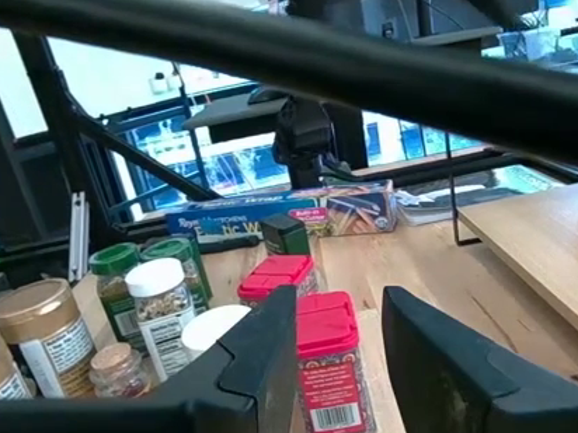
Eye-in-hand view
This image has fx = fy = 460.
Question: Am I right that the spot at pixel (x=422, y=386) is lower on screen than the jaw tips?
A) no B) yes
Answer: B) yes

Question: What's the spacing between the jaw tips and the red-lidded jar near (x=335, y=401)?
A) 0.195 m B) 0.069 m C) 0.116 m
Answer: A) 0.195 m

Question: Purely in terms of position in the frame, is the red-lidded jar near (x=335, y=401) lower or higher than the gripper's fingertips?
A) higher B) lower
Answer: B) lower

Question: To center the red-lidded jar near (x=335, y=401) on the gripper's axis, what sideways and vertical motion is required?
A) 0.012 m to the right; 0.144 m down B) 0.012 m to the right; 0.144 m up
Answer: A) 0.012 m to the right; 0.144 m down

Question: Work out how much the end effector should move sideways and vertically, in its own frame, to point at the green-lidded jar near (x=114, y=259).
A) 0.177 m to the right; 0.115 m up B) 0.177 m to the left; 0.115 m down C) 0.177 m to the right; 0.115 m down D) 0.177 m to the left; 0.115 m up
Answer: B) 0.177 m to the left; 0.115 m down

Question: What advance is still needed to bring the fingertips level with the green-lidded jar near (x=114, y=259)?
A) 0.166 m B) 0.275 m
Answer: B) 0.275 m

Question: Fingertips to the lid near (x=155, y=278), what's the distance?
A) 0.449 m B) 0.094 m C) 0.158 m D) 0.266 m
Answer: D) 0.266 m

